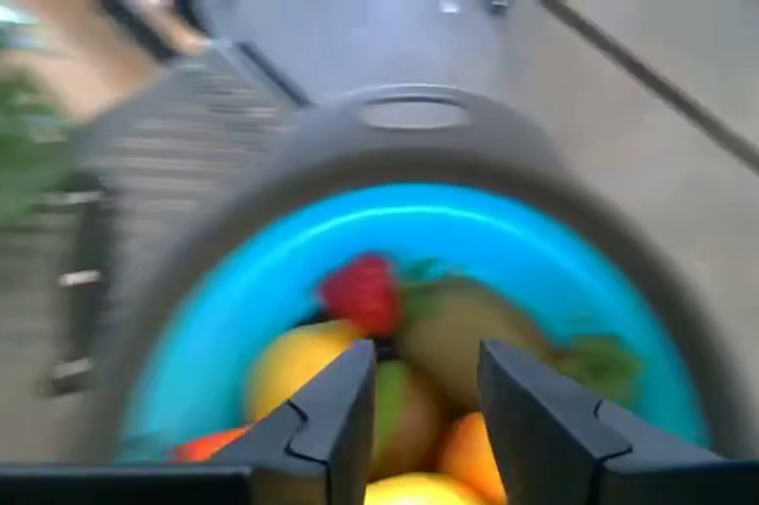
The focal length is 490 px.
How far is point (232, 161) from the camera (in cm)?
24.3
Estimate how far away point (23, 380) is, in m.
0.203
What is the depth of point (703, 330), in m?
0.152
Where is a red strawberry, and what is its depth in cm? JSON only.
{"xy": [365, 291], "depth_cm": 17.5}
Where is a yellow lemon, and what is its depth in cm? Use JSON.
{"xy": [291, 371], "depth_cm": 17.4}
